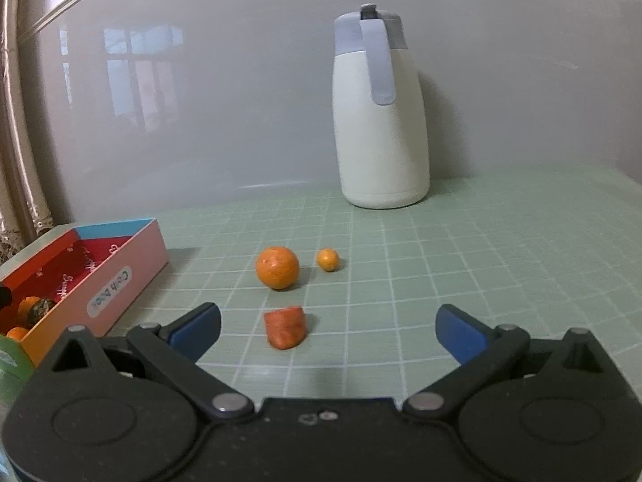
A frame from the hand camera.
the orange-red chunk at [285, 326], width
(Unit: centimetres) Close to 3.1 cm.
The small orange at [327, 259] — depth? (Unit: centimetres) It's 31.5 cm away.
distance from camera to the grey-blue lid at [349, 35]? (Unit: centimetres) Looks like 37.1 cm.
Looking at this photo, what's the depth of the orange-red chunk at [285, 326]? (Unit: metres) Estimated at 0.228 m.
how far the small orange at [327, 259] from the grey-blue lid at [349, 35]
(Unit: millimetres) approx 280 mm
